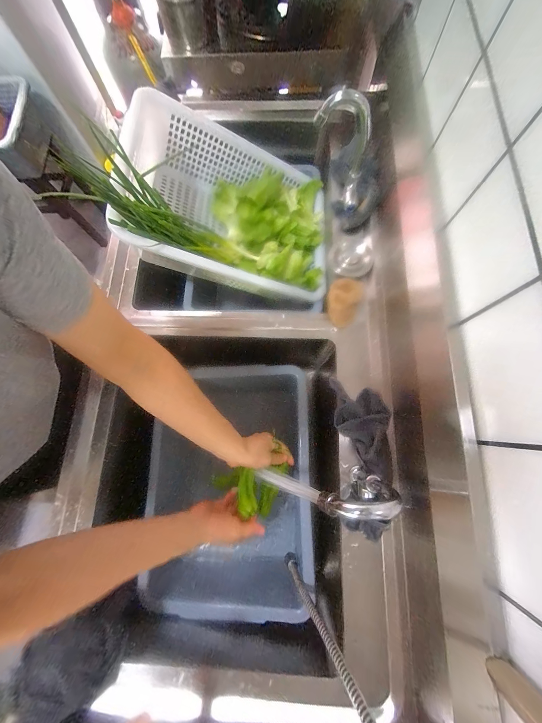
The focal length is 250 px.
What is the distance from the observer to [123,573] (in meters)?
0.322

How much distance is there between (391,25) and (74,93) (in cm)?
146.9

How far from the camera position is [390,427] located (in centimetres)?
40.6

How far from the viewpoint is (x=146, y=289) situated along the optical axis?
22.07 inches

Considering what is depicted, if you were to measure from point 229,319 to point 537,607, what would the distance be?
0.521m

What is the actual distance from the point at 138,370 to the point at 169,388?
0.150 ft

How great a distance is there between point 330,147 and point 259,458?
2.534ft

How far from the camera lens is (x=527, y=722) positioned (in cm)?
22.0

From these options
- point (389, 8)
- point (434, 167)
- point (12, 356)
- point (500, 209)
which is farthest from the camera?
point (389, 8)

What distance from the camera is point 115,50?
1238 mm

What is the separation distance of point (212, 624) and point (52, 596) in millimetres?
299

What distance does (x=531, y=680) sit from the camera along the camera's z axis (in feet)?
0.745

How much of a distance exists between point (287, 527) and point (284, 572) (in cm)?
8.2

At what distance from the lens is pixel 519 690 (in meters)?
0.231

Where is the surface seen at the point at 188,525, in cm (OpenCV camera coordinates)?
(-12.5, 24.8, 38.5)

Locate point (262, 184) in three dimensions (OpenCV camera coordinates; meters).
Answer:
(-0.021, -0.433, 0.624)

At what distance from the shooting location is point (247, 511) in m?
0.427

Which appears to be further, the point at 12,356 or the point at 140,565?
the point at 140,565

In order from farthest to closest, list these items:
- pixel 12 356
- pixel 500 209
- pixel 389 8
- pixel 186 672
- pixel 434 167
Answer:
1. pixel 389 8
2. pixel 434 167
3. pixel 186 672
4. pixel 500 209
5. pixel 12 356

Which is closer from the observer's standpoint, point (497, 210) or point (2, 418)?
point (2, 418)

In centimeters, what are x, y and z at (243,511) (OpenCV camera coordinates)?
(-4.6, 25.1, 42.7)

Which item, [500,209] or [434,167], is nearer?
[500,209]

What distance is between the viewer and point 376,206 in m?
0.498
